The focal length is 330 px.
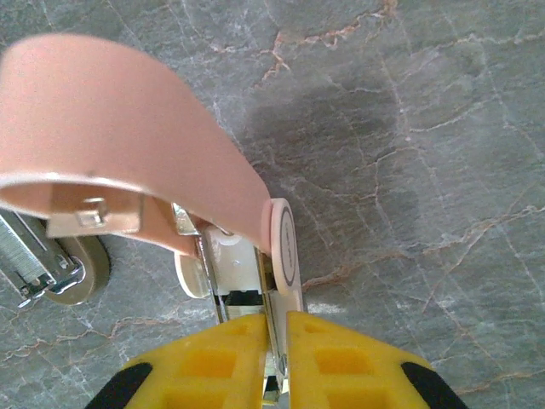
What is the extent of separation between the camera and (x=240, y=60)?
9.4 cm

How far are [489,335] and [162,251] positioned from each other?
106 mm

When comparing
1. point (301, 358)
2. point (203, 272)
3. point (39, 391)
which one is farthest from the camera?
point (39, 391)

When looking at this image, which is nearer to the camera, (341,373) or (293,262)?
(341,373)

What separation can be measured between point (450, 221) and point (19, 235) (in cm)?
12.6

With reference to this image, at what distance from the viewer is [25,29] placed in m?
0.103

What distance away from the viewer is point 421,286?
0.325ft

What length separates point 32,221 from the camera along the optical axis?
0.102 meters

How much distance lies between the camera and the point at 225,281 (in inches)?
3.48

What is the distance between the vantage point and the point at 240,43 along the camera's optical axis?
0.092 meters

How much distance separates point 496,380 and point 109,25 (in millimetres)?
159

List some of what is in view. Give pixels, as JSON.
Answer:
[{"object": "pink stapler", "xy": [128, 129]}]

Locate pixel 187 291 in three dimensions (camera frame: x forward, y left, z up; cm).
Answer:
(8.7, 2.3, -2.4)

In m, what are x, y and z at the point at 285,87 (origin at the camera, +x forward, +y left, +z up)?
(0.093, -0.003, 0.032)

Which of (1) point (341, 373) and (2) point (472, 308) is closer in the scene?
(1) point (341, 373)

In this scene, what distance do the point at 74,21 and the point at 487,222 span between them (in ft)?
0.440

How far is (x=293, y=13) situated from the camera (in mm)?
88

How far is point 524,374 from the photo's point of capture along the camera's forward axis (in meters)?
0.099
